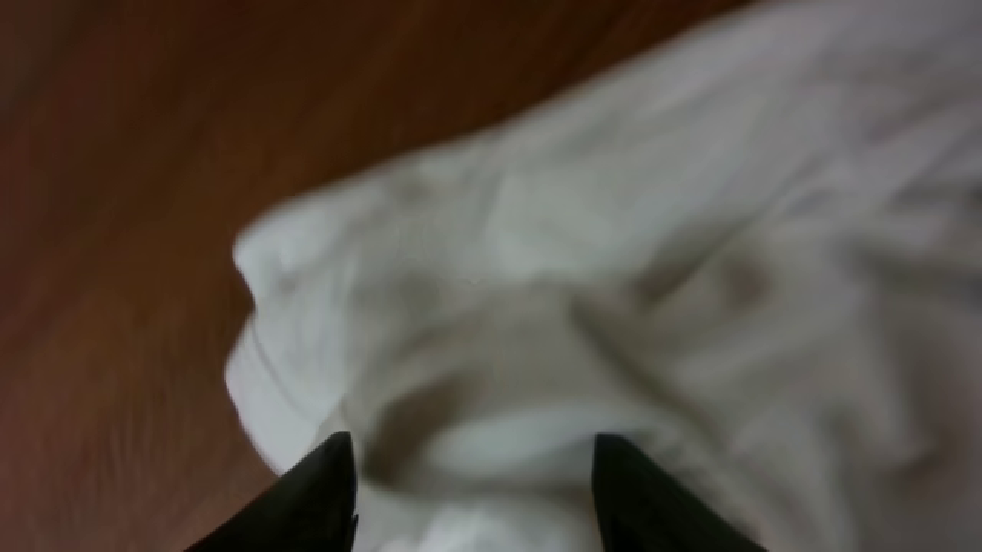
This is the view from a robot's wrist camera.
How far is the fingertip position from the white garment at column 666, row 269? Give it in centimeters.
6.8
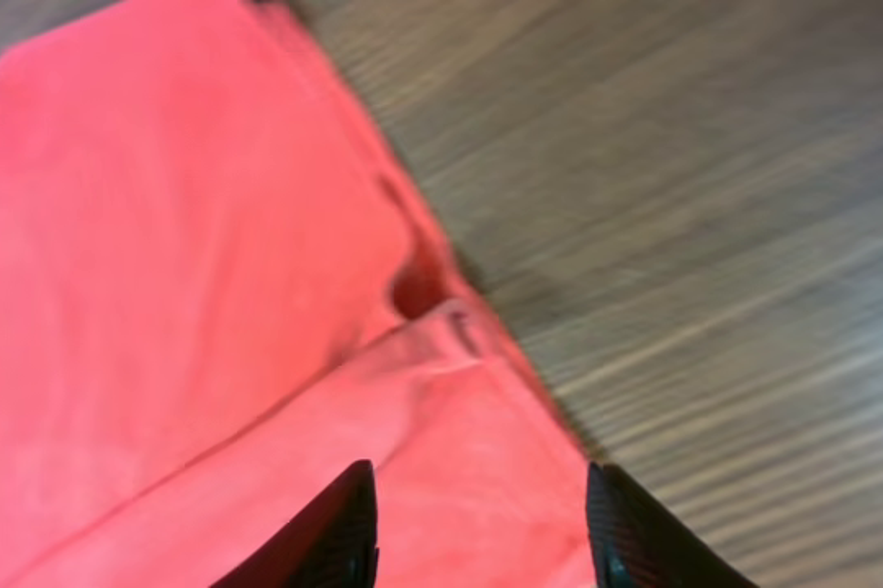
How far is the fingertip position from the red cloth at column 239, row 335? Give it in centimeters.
17.4
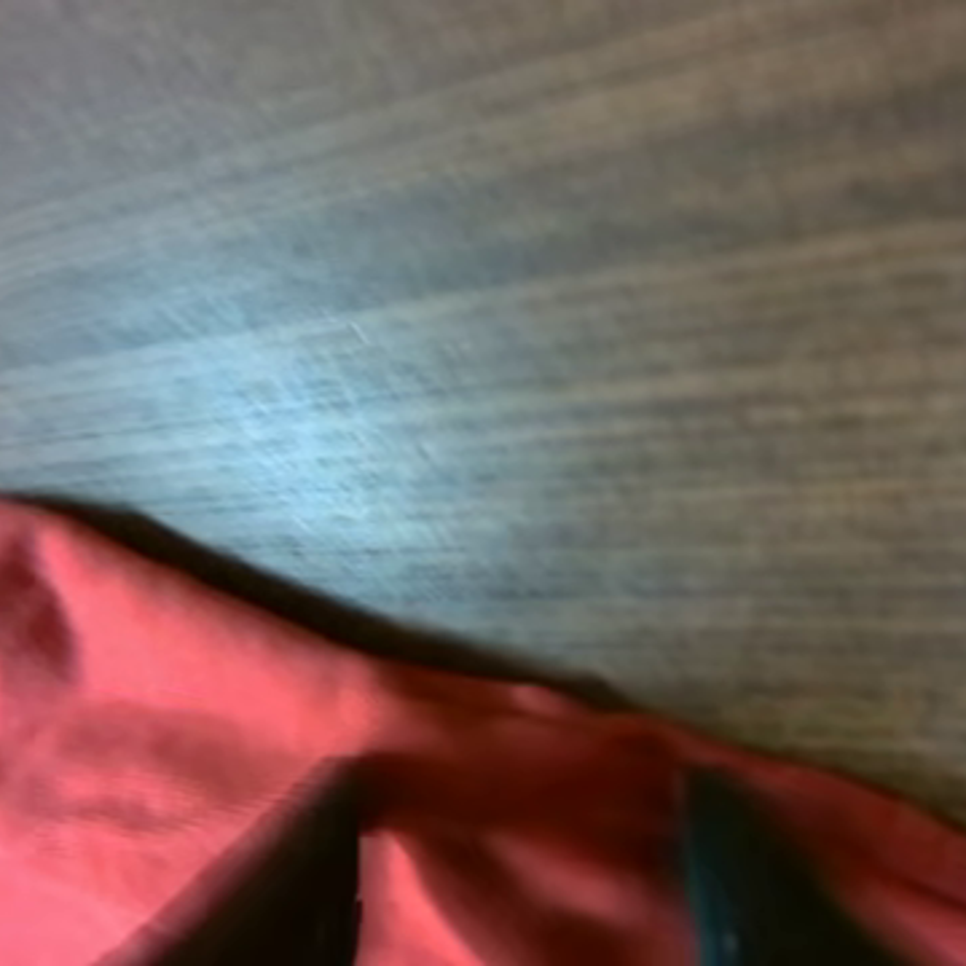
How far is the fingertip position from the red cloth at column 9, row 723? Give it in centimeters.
9.2
